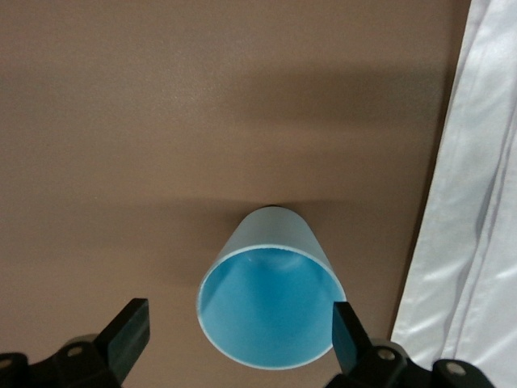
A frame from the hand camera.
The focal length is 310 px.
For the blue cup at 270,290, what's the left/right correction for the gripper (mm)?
17 mm right
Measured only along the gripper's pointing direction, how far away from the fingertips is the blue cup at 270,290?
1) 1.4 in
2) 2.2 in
2)
